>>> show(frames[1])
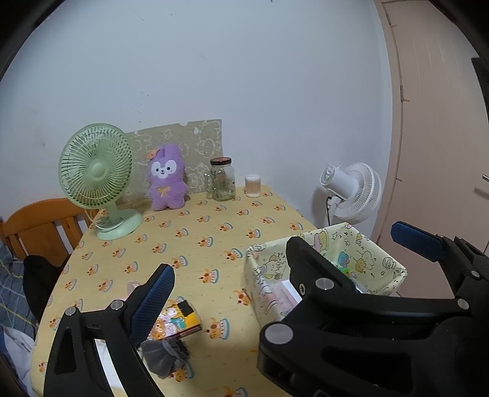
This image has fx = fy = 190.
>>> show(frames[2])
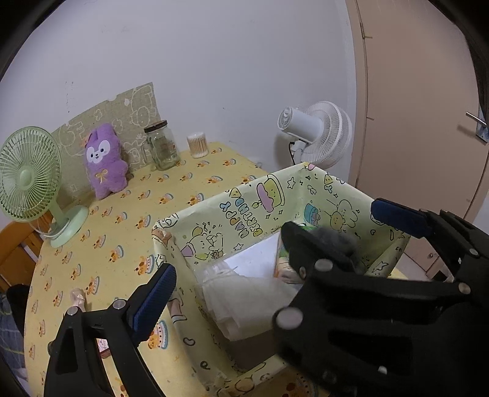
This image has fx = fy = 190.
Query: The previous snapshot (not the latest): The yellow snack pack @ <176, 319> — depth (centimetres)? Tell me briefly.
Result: It's 22.4 cm away.
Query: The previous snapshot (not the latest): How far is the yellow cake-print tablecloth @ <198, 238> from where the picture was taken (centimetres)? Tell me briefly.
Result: I'd say 44.8 cm.
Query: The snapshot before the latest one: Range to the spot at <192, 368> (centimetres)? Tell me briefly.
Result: It's about 17.8 cm away.
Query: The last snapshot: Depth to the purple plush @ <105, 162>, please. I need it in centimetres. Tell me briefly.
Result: About 41.0 cm.
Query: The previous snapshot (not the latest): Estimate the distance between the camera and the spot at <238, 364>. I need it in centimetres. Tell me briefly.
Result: 18.7 cm.
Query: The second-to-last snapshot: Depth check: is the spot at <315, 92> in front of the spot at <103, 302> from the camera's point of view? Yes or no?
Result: no
